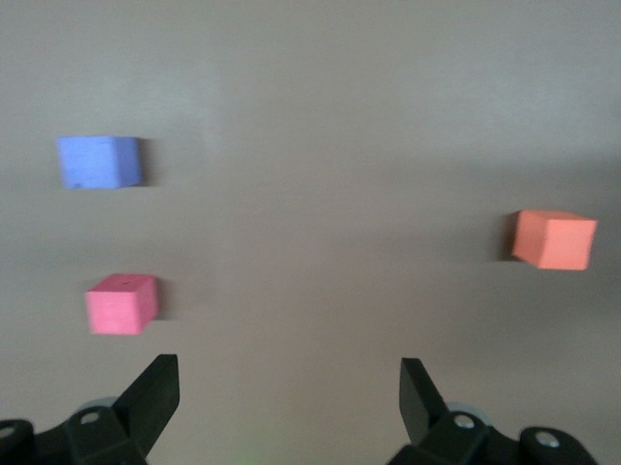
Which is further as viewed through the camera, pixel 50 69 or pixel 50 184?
pixel 50 184

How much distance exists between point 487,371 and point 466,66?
432mm

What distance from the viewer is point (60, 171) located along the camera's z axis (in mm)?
482

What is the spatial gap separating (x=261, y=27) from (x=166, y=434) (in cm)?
60.8

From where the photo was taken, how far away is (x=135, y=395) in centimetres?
11.7

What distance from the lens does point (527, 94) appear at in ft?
1.511

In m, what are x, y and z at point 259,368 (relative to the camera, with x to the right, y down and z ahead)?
(-0.081, 0.198, 0.561)

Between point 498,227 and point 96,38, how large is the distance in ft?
1.827

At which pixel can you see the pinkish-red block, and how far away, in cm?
(121, 303), 46.8 cm

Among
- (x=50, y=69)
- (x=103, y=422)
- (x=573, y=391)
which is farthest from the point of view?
(x=573, y=391)

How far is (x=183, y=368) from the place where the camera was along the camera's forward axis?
56.0 centimetres

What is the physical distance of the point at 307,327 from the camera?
54.4 centimetres

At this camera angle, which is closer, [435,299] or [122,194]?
[122,194]

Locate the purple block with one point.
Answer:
(99, 162)

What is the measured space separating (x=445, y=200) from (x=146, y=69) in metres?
0.410

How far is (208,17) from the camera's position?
43.7 cm

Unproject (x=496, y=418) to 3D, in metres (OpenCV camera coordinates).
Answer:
(0.287, 0.287, 0.586)

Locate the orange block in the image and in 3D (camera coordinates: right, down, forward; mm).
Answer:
(554,239), at (289, 4, 448)

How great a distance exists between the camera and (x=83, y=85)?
455 millimetres

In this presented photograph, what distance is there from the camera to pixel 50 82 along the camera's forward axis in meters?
0.454
